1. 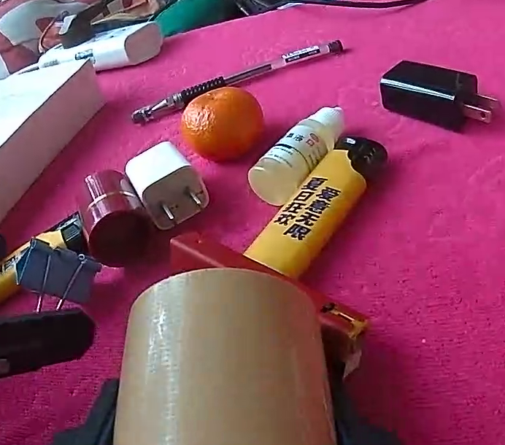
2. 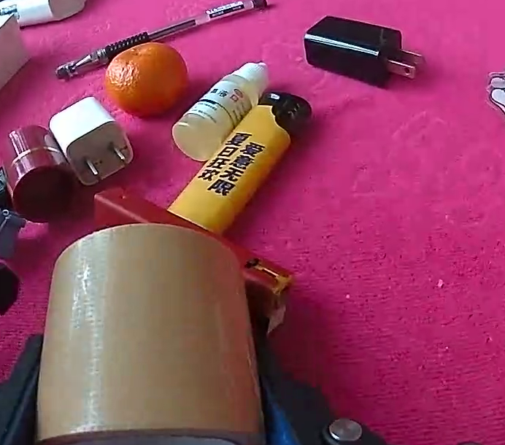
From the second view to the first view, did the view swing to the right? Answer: no
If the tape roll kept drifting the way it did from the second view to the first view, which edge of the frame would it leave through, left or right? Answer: right
